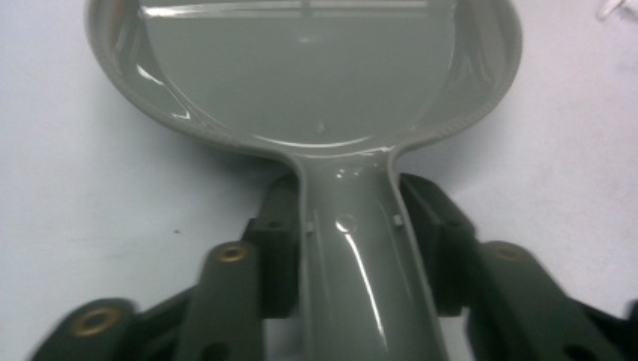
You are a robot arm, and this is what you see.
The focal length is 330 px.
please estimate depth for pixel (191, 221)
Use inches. 5 in
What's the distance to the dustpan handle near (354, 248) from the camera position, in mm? 86 mm
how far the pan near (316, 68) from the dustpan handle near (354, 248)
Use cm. 11 cm
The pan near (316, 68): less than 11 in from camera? yes
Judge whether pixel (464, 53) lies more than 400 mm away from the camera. no
